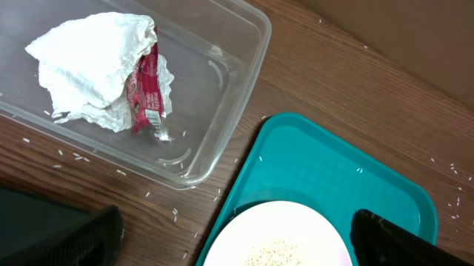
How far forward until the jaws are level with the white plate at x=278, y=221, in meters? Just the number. 0.141
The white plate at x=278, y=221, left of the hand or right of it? right
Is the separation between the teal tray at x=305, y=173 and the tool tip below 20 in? Yes.
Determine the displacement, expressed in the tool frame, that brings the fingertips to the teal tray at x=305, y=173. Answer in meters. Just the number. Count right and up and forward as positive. 0.092, -0.120, 0.199
